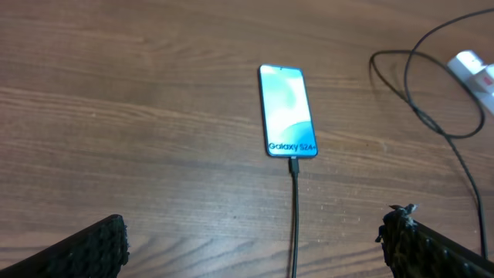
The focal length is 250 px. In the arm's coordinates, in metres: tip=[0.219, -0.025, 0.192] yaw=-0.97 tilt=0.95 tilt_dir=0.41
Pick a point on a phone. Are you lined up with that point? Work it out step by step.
Phone: at (289, 127)
Spot straight below the gripper: (198, 253)
Offset right in the image ≈ 0.112 m
Offset up in the image ≈ 0.169 m
Image right, in the arm's axes = (cos(yaw), sin(yaw)) = (cos(-0.97), sin(-0.97)) = (0.565, -0.825)
Image up, in the arm's axes = (-sin(yaw), cos(yaw)) = (0.825, 0.565)
Move = offset right * image right + offset up * image up = 0.112 * (0.565, -0.825) + 0.169 * (0.825, 0.565) = (0.203, 0.003) m
New position = tip + move = (0.219, -0.025) + (0.203, 0.003) = (0.422, -0.022) m
Length of the move = sqrt(0.203^2 + 0.003^2) = 0.203 m
Lined up (within 0.02 m)? 0.203 >= 0.02, so no
